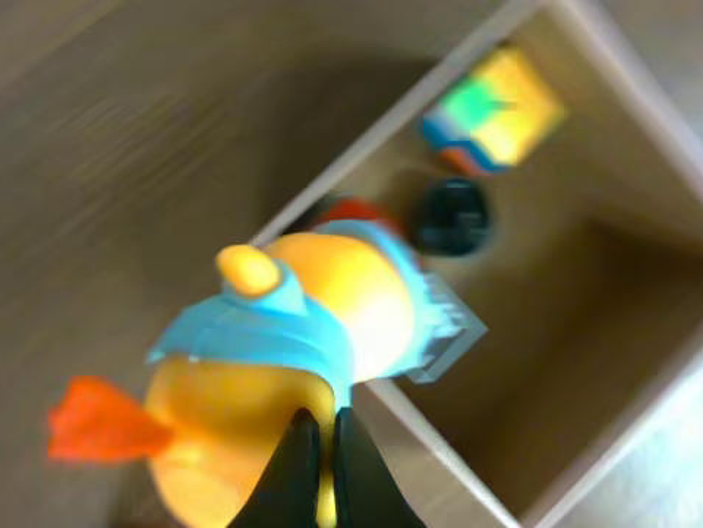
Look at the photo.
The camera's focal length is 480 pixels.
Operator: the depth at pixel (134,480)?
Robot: ~284 millimetres
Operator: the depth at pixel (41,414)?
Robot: ~273 millimetres
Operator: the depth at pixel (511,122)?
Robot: ~266 millimetres
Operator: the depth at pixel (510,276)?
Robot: ~324 millimetres
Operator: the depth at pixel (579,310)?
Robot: ~333 millimetres
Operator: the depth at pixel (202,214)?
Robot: ~287 millimetres
